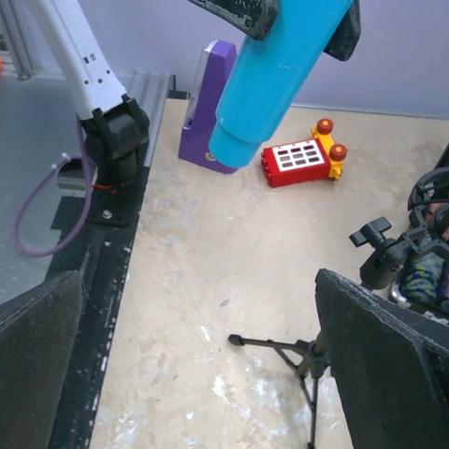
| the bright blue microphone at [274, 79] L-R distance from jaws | 0.03 meters right |
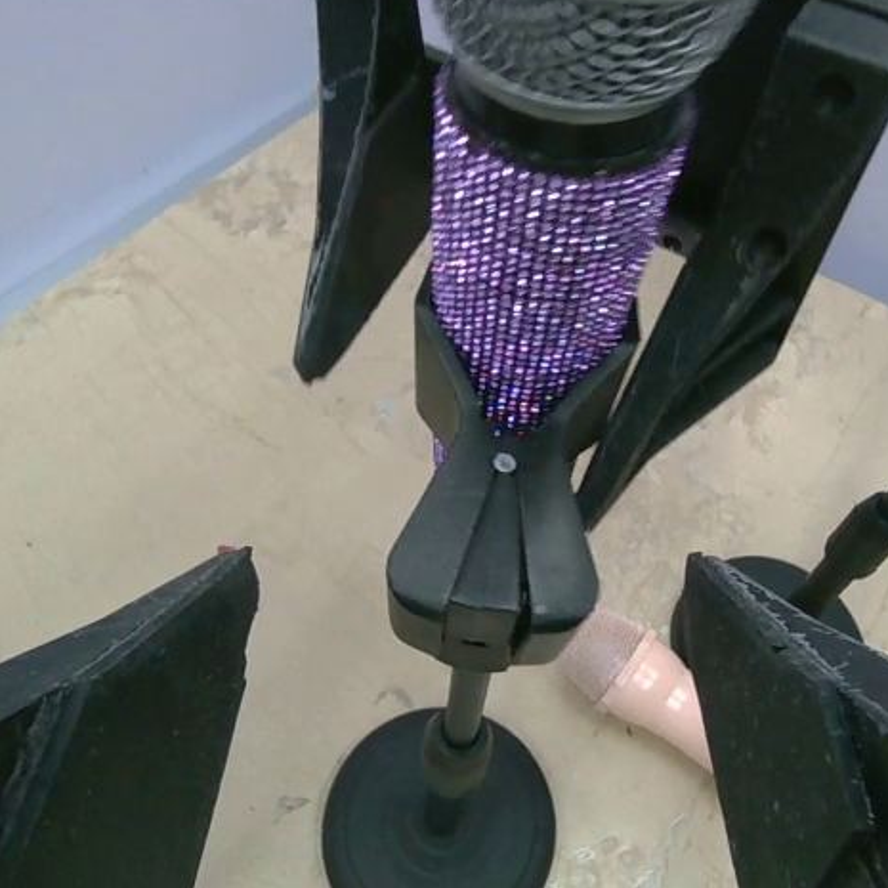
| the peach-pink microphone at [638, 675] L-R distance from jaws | 0.07 meters right |
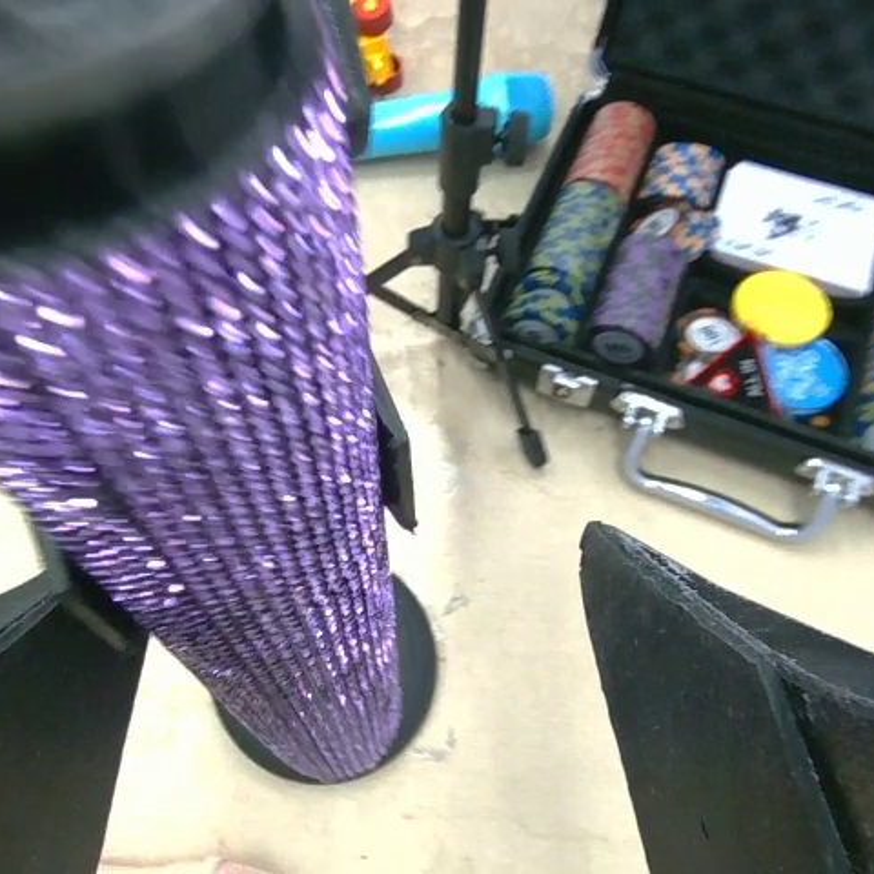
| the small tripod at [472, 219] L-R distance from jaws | 0.05 meters right |
